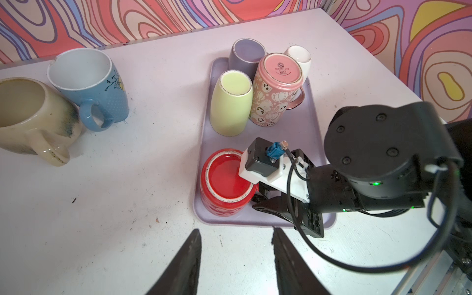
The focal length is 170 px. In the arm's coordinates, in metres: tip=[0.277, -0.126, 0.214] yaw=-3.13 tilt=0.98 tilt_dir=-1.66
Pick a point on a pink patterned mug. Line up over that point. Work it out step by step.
Pink patterned mug: pixel (277, 82)
Where the gripper would land: (216, 241)
Gap right in the image ≈ 0.084 m
Gap up in the image ≈ 0.219 m
Image right, in the arm's axes = (cos(yaw), sin(yaw)) = (cos(-3.13), sin(-3.13)) = (-1.000, -0.012)
Image up, in the arm's axes = (-sin(yaw), cos(yaw)) = (0.012, -1.000)
Move = gap right × image right + gap up × image up = 0.084 × (-1.000, -0.012) + 0.219 × (0.012, -1.000) = (-0.081, -0.220) m
Target = tip + move = (0.277, -0.126) + (-0.081, -0.220) = (0.196, -0.346) m
Distance to move = √((-0.081)² + (-0.220)²) = 0.234 m
Lined up before moving (within 0.02 m)? 0.234 ≥ 0.02, so no
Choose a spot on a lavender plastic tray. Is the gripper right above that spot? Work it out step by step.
Lavender plastic tray: pixel (297, 128)
Where the gripper would land: (216, 241)
Gap right in the image ≈ 0.180 m
Gap up in the image ≈ 0.220 m
Image right, in the arm's axes = (cos(yaw), sin(yaw)) = (cos(-3.13), sin(-3.13)) = (-1.000, -0.012)
Image up, in the arm's axes = (-sin(yaw), cos(yaw)) = (0.012, -1.000)
Move = gap right × image right + gap up × image up = 0.180 × (-1.000, -0.012) + 0.220 × (0.012, -1.000) = (-0.177, -0.222) m
Target = tip + move = (0.277, -0.126) + (-0.177, -0.222) = (0.100, -0.348) m
Distance to move = √((-0.177)² + (-0.222)²) = 0.284 m
Lined up (within 0.02 m)? 0.284 ≥ 0.02, so no
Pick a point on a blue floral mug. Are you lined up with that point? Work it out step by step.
Blue floral mug: pixel (82, 73)
Where the gripper would land: (216, 241)
Gap right in the image ≈ -0.243 m
Gap up in the image ≈ 0.236 m
Image right, in the arm's axes = (cos(yaw), sin(yaw)) = (cos(-3.13), sin(-3.13)) = (-1.000, -0.012)
Image up, in the arm's axes = (-sin(yaw), cos(yaw)) = (0.012, -1.000)
Move = gap right × image right + gap up × image up = -0.243 × (-1.000, -0.012) + 0.236 × (0.012, -1.000) = (0.246, -0.233) m
Target = tip + move = (0.277, -0.126) + (0.246, -0.233) = (0.523, -0.359) m
Distance to move = √(0.246² + (-0.233)²) = 0.339 m
Lined up (within 0.02 m)? 0.339 ≥ 0.02, so no
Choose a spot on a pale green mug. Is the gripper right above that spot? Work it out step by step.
Pale green mug: pixel (231, 98)
Where the gripper would land: (216, 241)
Gap right in the image ≈ 0.009 m
Gap up in the image ≈ 0.192 m
Image right, in the arm's axes = (cos(yaw), sin(yaw)) = (cos(-3.13), sin(-3.13)) = (-1.000, -0.012)
Image up, in the arm's axes = (-sin(yaw), cos(yaw)) = (0.012, -1.000)
Move = gap right × image right + gap up × image up = 0.009 × (-1.000, -0.012) + 0.192 × (0.012, -1.000) = (-0.007, -0.192) m
Target = tip + move = (0.277, -0.126) + (-0.007, -0.192) = (0.270, -0.318) m
Distance to move = √((-0.007)² + (-0.192)²) = 0.192 m
Lined up (within 0.02 m)? 0.192 ≥ 0.02, so no
